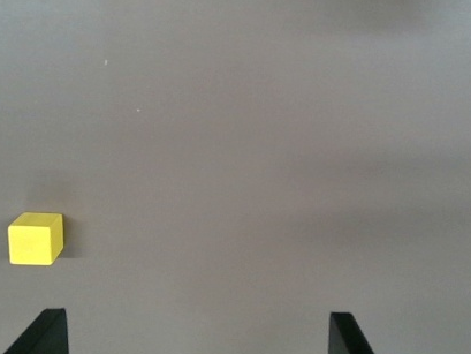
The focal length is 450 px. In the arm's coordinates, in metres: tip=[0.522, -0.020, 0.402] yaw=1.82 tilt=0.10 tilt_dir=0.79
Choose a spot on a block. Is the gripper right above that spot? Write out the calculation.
Block: pixel (33, 238)
Going straight down, the gripper lands at: (203, 144)
Error right in the picture ~ -0.203 m
Error up in the picture ~ -0.102 m
Picture right, in the arm's axes = (cos(yaw), sin(yaw)) = (cos(1.82), sin(1.82)) = (-0.247, 0.969)
Picture up, in the arm's axes = (-sin(yaw), cos(yaw)) = (-0.969, -0.247)
Move = error right * picture right + error up * picture up = -0.203 * (-0.247, 0.969) + (-0.102) * (-0.969, -0.247) = (0.149, -0.172) m
Goal = tip + move = (0.522, -0.020) + (0.149, -0.172) = (0.671, -0.192) m
Length of the move = sqrt(0.149**2 + (-0.172)**2) = 0.228 m
Lined up (within 0.02 m)? 0.228 >= 0.02, so no
